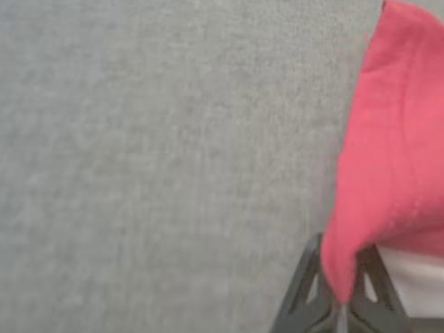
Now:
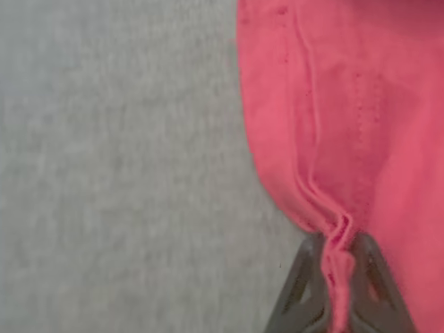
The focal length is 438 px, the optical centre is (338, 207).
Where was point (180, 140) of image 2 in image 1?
[284, 17]
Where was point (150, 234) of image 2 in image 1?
[260, 51]
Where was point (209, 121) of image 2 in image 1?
[304, 14]
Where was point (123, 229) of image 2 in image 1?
[243, 44]
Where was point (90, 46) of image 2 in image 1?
out of view
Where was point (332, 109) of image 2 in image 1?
[382, 23]
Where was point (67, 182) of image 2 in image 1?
[211, 15]
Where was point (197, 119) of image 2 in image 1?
[296, 11]
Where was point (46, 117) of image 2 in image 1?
out of view
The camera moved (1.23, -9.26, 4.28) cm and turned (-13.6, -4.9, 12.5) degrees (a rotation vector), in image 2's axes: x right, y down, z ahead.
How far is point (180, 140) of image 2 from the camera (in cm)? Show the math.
Match in image 1: (284, 17)
Lens distortion: small
Corrected for the turn = (284, 17) rotated by (13.6, 4.9, -12.5) degrees = (259, -104)
Parallax in y = -104 − 140 = -244 px
Pixels from centre = -104 − 207 = -311 px
Depth = (focal length × move down − pixels from centre × move ahead) ÷ parallax = (438 × (-9.26) − (-311) × 4.28) ÷ (-244) = (-4055.88 − (-1331.08)) ÷ (-244) = -2724.8 ÷ (-244) = 11.2 cm
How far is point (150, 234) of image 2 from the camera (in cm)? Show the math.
Match in image 1: (260, 51)
Lens distortion: small
Corrected for the turn = (260, 51) rotated by (13.6, 4.9, -12.5) degrees = (244, -55)
Parallax in y = -55 − 234 = -289 px
Pixels from centre = -55 − 207 = -262 px
Depth = (focal length × move down − pixels from centre × move ahead) ÷ parallax = (438 × (-9.26) − (-262) × 4.28) ÷ (-289) = (-4055.88 − (-1121.36)) ÷ (-289) = -2934.52 ÷ (-289) = 10.2 cm
